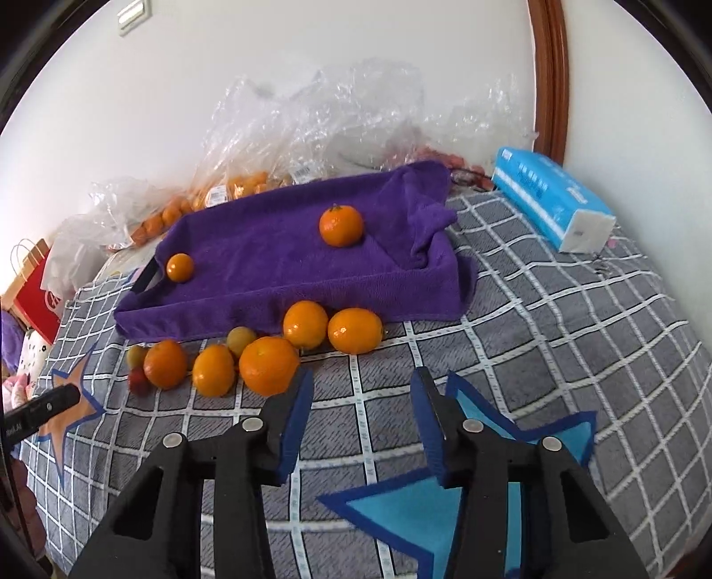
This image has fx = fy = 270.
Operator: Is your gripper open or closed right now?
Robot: Your gripper is open.
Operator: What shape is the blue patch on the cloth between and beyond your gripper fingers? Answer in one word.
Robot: Star
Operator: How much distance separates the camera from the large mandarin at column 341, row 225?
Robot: Relative to the camera, the large mandarin at column 341, row 225 sits at a depth of 9.8 inches.
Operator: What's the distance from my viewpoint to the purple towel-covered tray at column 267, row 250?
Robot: Looking through the camera, the purple towel-covered tray at column 267, row 250 is about 11.2 inches away.
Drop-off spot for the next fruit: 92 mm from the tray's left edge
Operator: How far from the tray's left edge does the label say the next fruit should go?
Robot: 92 mm
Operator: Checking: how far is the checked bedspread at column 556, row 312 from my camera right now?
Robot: The checked bedspread at column 556, row 312 lies at roughly 6.8 inches from the camera.
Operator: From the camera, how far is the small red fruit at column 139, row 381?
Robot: Along the camera's viewing axis, the small red fruit at column 139, row 381 is 6.6 inches out.
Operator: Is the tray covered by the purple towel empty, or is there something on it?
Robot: It has two orange fruits on it.
